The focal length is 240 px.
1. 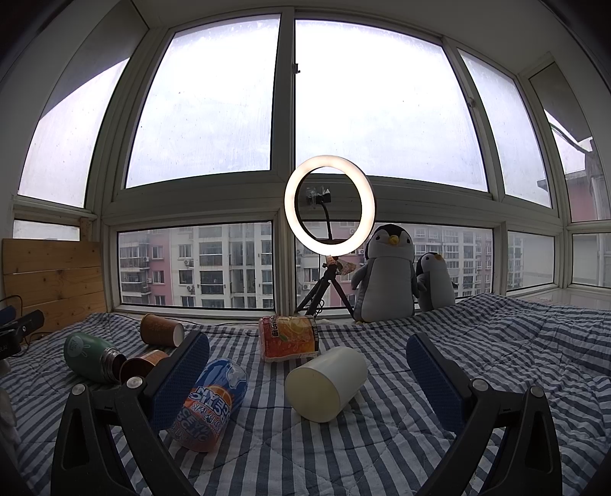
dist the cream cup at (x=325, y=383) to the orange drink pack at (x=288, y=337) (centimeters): 16.9
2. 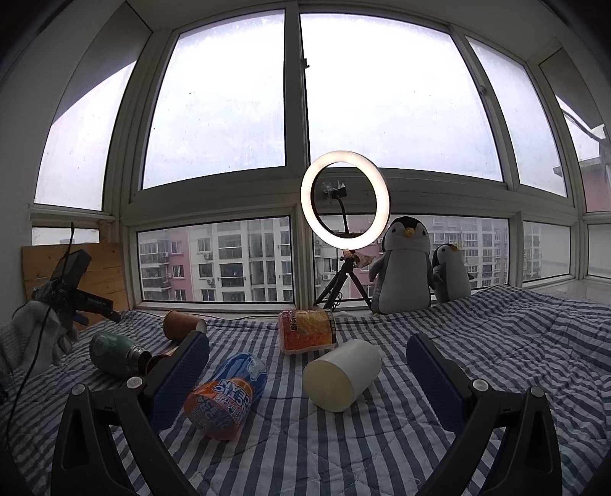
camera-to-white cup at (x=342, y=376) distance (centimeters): 24.7
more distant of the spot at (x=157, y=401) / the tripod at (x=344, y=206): tripod at (x=344, y=206)
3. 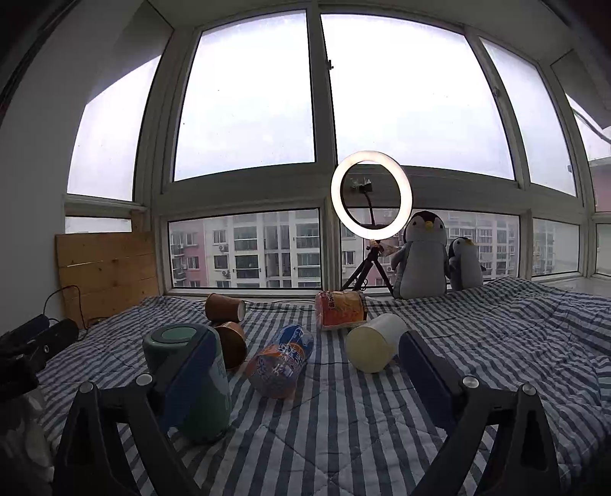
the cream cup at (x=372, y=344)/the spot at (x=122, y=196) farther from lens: spot at (x=122, y=196)
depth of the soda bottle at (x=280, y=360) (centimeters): 27.0
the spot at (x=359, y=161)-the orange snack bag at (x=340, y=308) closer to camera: orange snack bag at (x=340, y=308)
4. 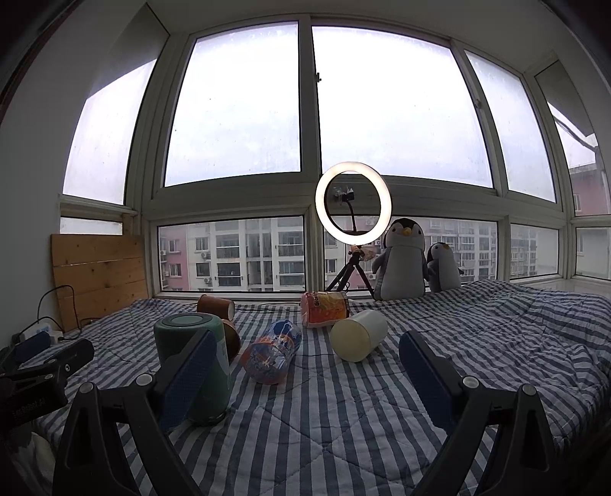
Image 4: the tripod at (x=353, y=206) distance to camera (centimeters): 78.3
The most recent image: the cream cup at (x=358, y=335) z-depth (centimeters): 35.8
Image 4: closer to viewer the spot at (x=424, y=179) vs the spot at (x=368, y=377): spot at (x=368, y=377)
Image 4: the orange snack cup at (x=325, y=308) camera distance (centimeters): 51.8
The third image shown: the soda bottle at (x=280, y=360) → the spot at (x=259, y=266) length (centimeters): 64.1
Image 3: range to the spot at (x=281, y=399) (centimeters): 26.7
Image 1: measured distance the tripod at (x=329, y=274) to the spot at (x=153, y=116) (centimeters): 93.7
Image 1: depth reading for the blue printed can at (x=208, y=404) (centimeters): 18.9
